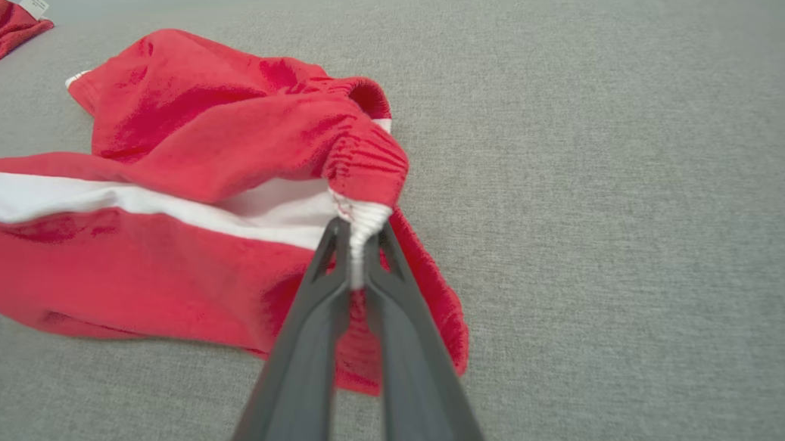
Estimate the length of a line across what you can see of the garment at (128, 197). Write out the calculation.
Physical size ≈ 18.6 cm
Edge pixels: (94, 335), (170, 30)
Size in pixels = √((170 − 94)² + (335 − 30)²) = 314 px
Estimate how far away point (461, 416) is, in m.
0.05
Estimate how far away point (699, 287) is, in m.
0.16
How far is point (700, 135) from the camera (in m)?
0.20
